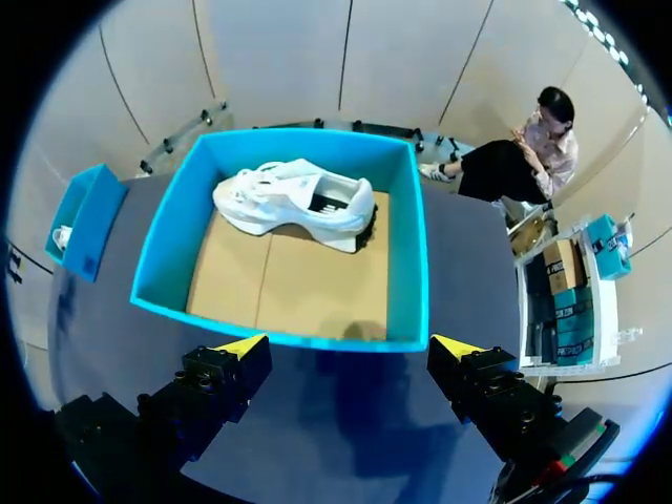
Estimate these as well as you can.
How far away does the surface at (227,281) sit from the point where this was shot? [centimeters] 33.7 centimeters.
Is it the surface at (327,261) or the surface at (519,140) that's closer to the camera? The surface at (327,261).
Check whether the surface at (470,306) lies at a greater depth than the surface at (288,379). Yes.
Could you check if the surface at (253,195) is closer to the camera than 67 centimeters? Yes.
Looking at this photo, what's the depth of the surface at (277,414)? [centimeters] 27.4 centimeters.
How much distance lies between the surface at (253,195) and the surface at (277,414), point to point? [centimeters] 34.2 centimeters.
